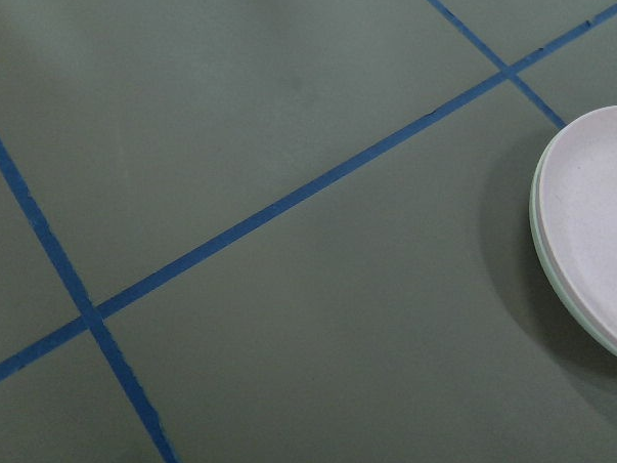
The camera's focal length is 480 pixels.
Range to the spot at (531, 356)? Roughly 32.8 centimetres.
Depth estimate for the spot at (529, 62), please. Roughly 43.9 centimetres.
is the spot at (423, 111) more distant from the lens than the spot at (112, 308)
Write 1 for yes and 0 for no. 1
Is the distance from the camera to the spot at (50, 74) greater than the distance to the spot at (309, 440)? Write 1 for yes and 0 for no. 1
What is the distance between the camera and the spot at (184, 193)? Roughly 34.1 centimetres.
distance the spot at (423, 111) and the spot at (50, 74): Roughly 29.8 centimetres.
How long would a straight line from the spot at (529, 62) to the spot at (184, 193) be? Roughly 33.4 centimetres.
